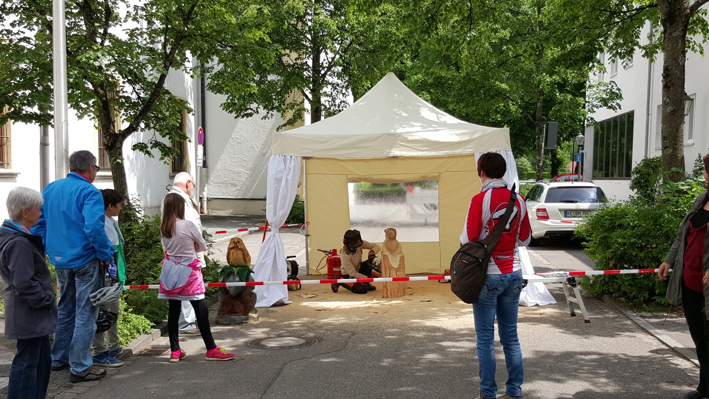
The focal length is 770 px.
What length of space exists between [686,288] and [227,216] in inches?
983

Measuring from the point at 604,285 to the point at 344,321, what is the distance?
356cm

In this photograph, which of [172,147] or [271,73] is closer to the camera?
[172,147]

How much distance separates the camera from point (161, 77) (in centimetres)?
1162

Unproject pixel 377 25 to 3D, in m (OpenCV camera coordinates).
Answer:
(0.69, -5.19, 23.46)

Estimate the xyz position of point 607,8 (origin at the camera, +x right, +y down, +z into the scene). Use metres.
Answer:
(4.31, -3.26, 13.15)

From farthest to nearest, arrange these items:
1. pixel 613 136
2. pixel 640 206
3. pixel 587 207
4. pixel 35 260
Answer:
pixel 613 136
pixel 587 207
pixel 640 206
pixel 35 260

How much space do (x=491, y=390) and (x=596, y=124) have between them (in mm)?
30267

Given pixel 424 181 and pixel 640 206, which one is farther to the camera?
pixel 424 181

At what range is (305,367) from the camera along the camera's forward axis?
6.87 m

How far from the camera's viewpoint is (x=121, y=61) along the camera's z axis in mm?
10843

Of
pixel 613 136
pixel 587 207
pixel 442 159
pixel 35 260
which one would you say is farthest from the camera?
pixel 613 136

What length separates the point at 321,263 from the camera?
1341cm

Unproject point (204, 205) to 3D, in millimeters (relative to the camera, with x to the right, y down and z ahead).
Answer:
(-5803, 246, 30424)

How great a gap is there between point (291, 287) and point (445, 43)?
4.62 metres

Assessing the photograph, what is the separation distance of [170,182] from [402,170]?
14.0 meters

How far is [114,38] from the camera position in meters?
10.8

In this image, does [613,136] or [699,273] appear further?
[613,136]

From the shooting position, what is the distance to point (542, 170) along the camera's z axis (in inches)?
1052

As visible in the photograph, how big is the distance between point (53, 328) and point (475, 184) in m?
8.61

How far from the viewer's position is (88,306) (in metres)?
6.45

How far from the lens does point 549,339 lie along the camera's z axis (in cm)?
797

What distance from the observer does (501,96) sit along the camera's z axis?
26253 mm
